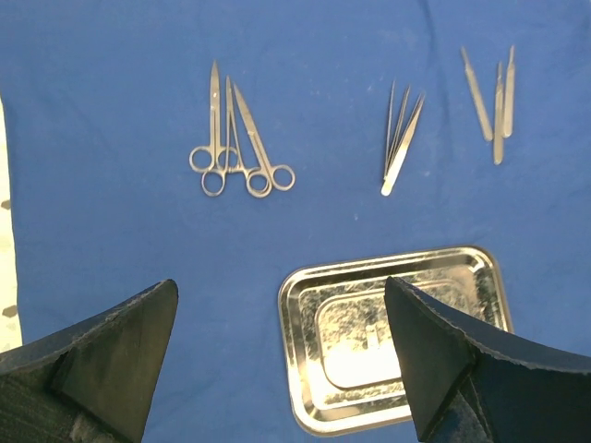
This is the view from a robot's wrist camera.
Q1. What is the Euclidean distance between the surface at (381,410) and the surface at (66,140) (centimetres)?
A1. 42.8cm

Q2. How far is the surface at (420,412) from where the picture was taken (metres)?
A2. 0.109m

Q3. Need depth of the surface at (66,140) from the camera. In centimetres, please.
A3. 37.4cm

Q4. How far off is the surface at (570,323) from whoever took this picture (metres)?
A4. 0.401m

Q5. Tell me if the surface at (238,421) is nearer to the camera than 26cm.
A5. no

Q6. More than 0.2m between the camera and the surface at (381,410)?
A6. yes

